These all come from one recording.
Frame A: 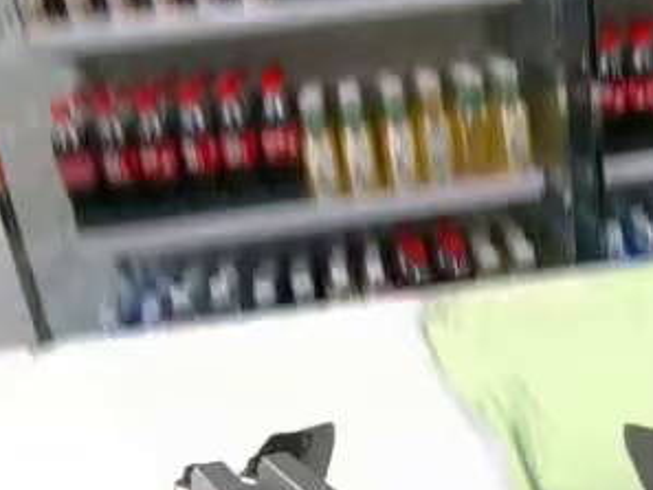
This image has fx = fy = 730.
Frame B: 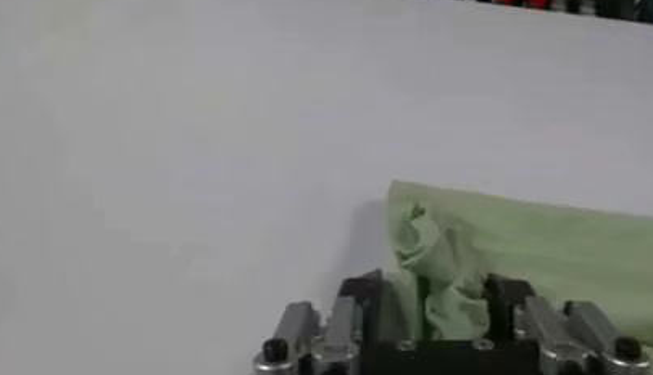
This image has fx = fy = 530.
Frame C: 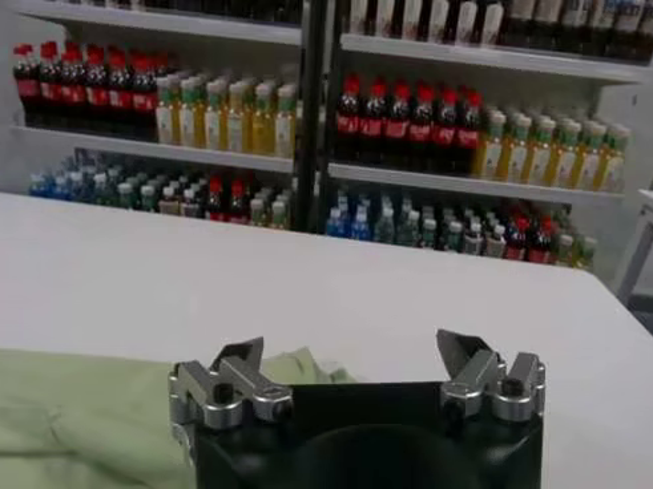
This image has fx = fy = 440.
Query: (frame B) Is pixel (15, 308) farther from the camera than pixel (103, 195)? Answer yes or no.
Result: no
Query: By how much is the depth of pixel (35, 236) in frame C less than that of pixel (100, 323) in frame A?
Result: 91 centimetres
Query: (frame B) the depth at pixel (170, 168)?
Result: 32 centimetres
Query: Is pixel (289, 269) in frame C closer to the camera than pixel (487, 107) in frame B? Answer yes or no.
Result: no
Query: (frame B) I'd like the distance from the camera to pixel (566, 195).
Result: 29 centimetres
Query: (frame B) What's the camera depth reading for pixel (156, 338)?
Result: 23 centimetres
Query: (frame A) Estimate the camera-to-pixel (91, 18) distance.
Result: 131 centimetres
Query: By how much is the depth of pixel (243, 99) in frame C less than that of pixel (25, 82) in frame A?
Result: 27 centimetres
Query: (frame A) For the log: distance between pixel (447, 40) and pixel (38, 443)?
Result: 127 centimetres
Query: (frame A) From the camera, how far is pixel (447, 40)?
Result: 155 centimetres
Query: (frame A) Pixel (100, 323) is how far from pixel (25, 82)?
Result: 52 centimetres
